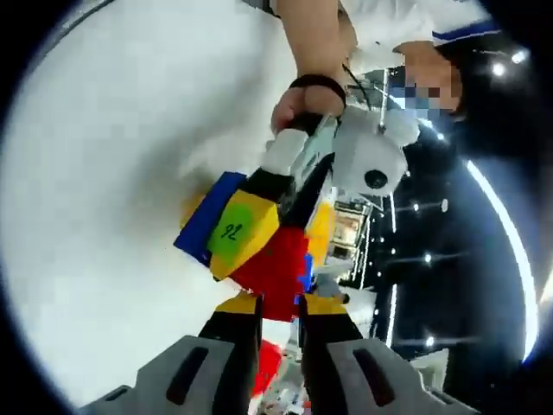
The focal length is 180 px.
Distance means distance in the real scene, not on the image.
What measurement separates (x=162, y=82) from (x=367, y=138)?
18.6 centimetres

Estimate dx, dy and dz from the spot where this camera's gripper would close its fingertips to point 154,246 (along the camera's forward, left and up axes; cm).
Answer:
(0.6, 12.5, 2.1)

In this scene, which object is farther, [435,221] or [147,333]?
[435,221]

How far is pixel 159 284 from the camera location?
0.447 feet

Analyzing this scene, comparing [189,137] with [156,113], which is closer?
[156,113]

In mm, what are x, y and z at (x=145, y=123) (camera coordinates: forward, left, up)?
(108, 112, 71)

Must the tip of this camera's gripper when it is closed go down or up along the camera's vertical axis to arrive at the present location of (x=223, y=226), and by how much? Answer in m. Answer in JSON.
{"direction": "up", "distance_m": 0.045}

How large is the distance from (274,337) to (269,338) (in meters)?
0.050

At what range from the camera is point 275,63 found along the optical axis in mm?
306

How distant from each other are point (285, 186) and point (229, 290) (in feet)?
0.709

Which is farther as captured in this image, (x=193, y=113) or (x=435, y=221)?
(x=435, y=221)

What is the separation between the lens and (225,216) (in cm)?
10.2

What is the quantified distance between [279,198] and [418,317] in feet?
12.109

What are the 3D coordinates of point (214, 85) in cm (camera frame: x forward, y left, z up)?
(17.3, 7.9, 14.9)

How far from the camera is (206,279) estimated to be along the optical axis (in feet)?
0.665

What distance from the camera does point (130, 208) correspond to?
0.359 feet

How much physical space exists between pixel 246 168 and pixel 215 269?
20.9cm

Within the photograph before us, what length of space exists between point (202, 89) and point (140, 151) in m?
0.102

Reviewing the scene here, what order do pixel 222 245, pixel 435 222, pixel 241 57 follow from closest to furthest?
pixel 222 245 < pixel 241 57 < pixel 435 222

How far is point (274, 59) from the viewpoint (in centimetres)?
29.7

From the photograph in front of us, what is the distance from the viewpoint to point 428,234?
96.72 inches

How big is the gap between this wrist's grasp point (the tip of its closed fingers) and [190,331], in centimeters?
15.6

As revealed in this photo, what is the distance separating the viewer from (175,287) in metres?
0.156

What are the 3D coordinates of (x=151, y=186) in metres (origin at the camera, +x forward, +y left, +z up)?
(0.129, 0.111, 0.020)

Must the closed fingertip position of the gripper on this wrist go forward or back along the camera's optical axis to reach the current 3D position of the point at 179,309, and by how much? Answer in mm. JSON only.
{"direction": "forward", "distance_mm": 28}

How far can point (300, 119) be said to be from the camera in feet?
0.435

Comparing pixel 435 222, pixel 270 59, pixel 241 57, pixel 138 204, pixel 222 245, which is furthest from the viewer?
pixel 435 222
